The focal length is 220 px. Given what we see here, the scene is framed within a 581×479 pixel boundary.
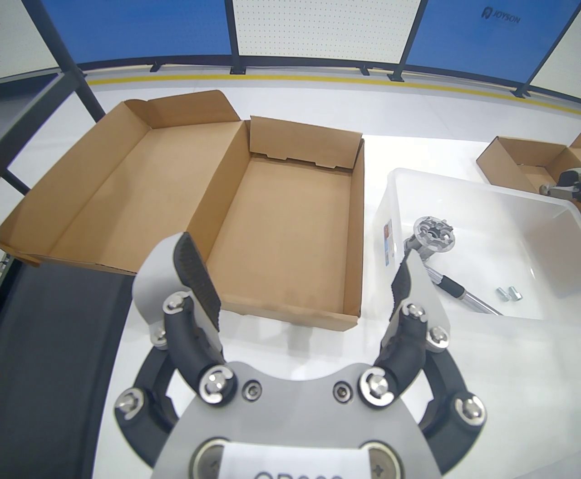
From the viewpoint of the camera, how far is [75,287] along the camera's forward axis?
0.936 ft

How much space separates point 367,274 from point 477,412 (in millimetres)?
264

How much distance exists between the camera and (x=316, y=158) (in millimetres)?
398

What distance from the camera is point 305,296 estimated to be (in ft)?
0.97

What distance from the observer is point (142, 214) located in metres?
0.29

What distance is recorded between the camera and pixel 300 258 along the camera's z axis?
1.056 feet

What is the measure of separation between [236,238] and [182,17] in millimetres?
1876

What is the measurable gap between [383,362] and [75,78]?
536 mm

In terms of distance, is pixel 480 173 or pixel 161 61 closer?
pixel 480 173

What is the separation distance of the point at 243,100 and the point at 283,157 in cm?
137.4

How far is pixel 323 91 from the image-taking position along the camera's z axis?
158.5 cm

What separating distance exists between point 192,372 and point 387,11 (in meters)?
2.23

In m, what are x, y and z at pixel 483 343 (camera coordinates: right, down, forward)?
(0.260, 0.138, 0.274)

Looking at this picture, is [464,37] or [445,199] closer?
[445,199]

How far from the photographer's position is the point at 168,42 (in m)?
1.42

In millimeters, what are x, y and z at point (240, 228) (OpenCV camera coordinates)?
(-76, -19, 342)

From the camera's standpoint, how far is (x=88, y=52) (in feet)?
4.51

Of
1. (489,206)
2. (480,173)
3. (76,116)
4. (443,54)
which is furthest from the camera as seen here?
(443,54)

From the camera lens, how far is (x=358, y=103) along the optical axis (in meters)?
1.53

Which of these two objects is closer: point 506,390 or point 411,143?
point 506,390

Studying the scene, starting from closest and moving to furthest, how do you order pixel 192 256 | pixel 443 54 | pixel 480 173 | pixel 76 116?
1. pixel 192 256
2. pixel 480 173
3. pixel 76 116
4. pixel 443 54

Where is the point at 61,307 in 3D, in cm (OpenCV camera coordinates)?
(-30.5, 9.0, 27.0)

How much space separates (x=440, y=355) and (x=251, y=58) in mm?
2114
